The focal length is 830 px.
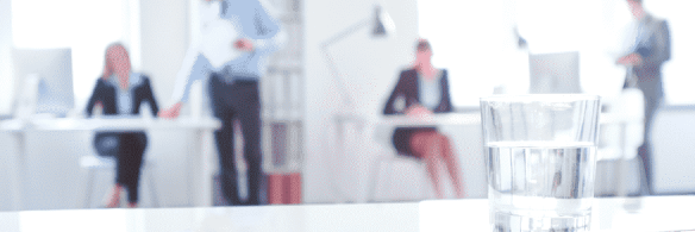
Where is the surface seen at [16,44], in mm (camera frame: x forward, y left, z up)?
(4711, 1854, 397)

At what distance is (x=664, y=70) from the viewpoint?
15.4ft

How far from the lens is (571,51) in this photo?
15.6 ft

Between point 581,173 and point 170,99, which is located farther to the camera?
point 170,99

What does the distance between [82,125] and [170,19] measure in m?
1.63

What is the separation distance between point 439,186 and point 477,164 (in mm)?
1004

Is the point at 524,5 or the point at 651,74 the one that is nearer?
the point at 651,74

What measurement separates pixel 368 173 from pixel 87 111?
6.34 feet

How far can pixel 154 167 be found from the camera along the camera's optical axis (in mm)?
4833

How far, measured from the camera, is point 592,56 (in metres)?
5.40

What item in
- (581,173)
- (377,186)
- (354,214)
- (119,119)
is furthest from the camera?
(377,186)

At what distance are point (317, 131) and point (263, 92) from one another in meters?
0.45

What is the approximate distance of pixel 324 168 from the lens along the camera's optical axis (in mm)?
5296

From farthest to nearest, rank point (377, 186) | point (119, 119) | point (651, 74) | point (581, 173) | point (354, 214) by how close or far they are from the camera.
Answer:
point (377, 186) → point (651, 74) → point (119, 119) → point (354, 214) → point (581, 173)

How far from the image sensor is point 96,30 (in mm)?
4793

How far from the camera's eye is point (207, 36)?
384cm

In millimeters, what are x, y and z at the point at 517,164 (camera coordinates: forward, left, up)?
(589, -121, -35)

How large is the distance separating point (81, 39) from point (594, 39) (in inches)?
127

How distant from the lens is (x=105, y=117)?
428 cm

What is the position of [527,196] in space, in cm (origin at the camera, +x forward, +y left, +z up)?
(59, -13, -6)

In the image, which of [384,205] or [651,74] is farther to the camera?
[651,74]

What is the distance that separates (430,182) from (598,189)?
102 cm

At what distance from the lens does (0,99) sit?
4.70 metres
